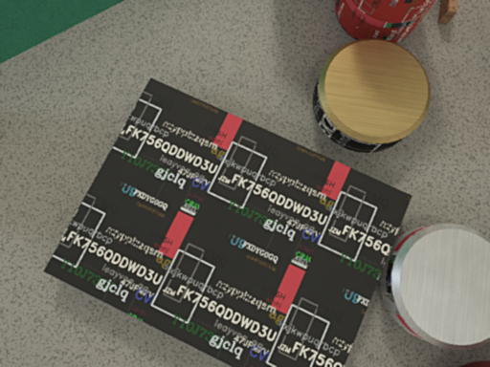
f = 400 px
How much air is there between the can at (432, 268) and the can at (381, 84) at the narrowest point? 6.6 centimetres.
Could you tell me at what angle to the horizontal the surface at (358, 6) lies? 90 deg.
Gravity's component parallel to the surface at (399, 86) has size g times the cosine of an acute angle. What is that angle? 90 deg.
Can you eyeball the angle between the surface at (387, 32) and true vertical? 0 deg.
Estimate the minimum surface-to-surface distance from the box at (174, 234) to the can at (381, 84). 2.0 centimetres.
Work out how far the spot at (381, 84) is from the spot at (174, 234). 18.8 centimetres.
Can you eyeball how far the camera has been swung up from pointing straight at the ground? 11 deg.
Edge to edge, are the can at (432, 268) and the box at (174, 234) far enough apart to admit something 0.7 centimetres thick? No.
